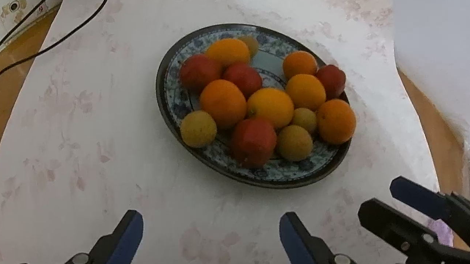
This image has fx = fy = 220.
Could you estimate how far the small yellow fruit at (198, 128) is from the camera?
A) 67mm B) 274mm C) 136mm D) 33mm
C) 136mm
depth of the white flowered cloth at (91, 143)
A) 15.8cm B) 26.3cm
A) 15.8cm
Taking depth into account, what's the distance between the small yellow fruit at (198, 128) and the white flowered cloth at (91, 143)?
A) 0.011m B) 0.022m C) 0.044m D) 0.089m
D) 0.089m
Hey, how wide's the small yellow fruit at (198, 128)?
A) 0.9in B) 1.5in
A) 0.9in
